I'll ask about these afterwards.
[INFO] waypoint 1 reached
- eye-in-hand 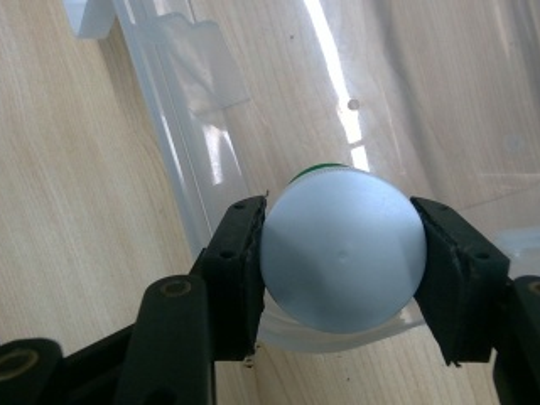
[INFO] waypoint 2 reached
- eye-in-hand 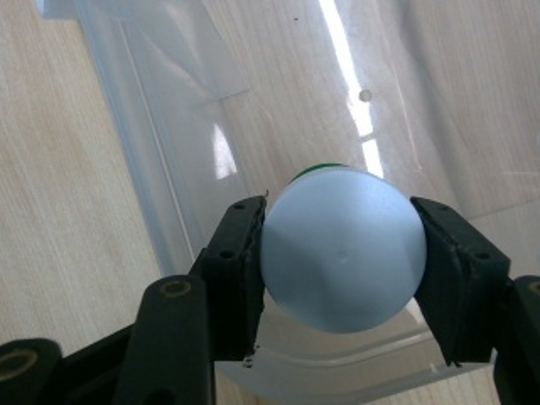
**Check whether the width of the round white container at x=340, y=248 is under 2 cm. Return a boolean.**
False

